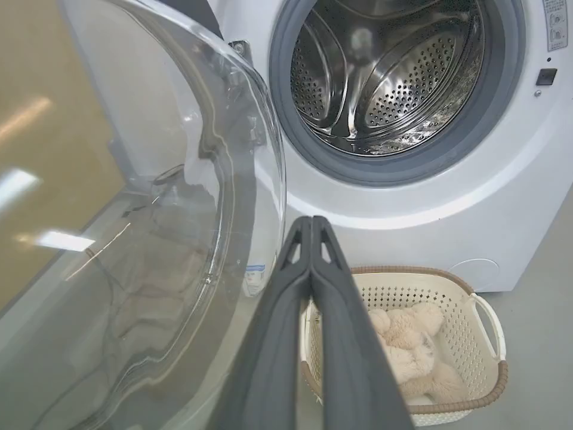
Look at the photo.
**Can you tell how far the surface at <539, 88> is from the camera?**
Maybe 35.5 cm.

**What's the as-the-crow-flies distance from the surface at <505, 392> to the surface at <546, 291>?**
Just about 28.6 cm.

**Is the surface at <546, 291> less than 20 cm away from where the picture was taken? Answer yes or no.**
No.

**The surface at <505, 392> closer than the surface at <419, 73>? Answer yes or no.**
Yes.

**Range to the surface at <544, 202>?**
It's 44.5 cm away.

